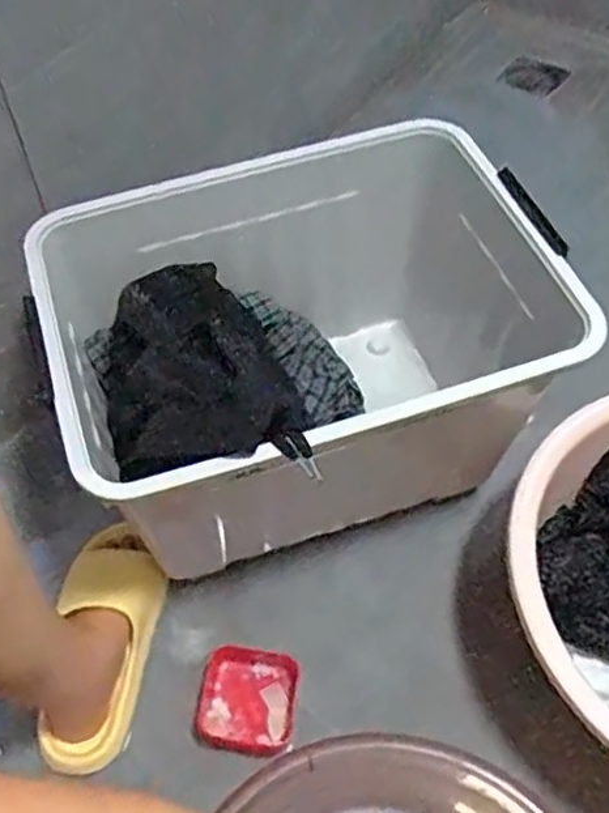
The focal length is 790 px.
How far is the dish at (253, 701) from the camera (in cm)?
77.3
